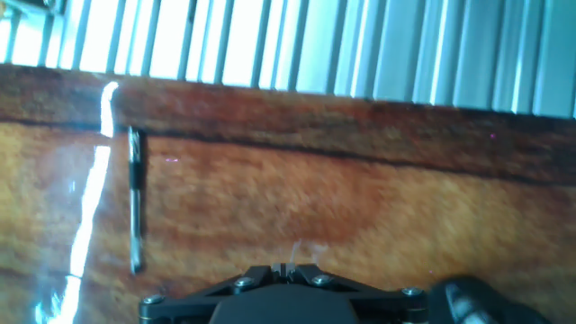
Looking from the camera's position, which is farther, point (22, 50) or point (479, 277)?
point (22, 50)

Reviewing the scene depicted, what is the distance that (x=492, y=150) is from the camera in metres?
0.40

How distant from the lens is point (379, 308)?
119 millimetres

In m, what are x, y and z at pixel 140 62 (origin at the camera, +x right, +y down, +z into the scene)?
(-0.162, -0.103, 0.442)

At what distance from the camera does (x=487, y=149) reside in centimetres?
40.5

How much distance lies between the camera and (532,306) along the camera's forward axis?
1.288 ft

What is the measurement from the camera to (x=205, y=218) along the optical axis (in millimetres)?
424

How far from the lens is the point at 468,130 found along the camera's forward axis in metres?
0.41

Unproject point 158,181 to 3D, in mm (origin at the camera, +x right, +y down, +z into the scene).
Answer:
(-139, 24, 430)

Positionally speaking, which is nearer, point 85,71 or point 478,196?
point 478,196

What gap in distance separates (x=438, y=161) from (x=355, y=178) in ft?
0.28

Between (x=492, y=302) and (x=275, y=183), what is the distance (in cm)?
21.8

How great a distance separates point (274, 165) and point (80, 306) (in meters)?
0.25

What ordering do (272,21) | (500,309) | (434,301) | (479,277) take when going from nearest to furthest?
(500,309), (434,301), (479,277), (272,21)

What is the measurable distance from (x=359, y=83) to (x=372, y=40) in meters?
0.05

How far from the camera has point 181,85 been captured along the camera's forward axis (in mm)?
435

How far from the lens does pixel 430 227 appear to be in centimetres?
40.5

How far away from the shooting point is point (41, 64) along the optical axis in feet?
1.48

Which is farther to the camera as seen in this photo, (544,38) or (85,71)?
(85,71)

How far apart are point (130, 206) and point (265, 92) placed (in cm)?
18.7

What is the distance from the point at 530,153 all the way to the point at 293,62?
9.95 inches

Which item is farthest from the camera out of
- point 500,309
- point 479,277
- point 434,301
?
point 479,277

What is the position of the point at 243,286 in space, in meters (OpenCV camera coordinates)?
(-0.015, 0.041, 0.129)
